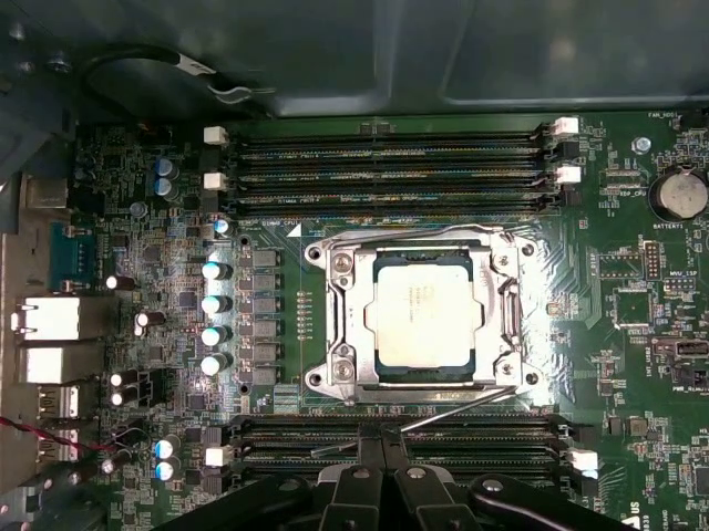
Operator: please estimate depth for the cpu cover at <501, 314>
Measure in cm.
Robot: Looks like 19 cm.
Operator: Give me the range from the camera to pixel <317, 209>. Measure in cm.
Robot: The depth is 20 cm.
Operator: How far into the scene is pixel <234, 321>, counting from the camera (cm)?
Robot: It's 20 cm away.
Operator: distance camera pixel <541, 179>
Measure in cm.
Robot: 19 cm, roughly.
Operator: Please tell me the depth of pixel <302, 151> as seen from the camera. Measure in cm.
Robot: The camera is 20 cm from pixel <302, 151>.
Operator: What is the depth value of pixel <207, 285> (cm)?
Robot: Estimated at 20 cm.
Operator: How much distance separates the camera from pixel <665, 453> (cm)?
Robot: Pixel <665, 453> sits about 19 cm away.
